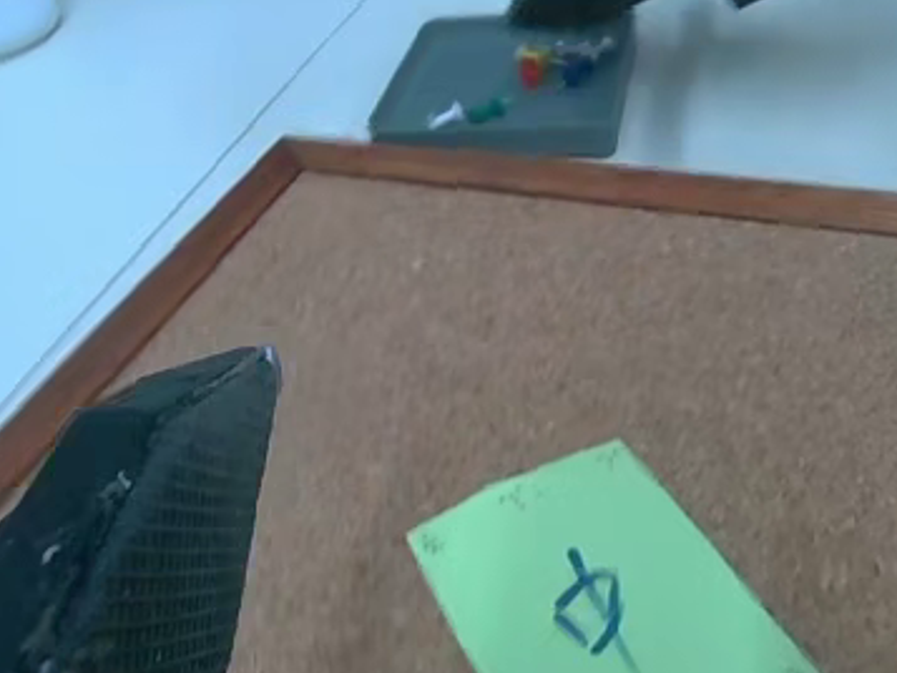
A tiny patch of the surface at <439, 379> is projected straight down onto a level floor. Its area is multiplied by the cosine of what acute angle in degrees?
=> 1
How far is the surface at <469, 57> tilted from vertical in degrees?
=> 87
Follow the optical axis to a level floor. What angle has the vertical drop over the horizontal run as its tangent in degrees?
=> 40
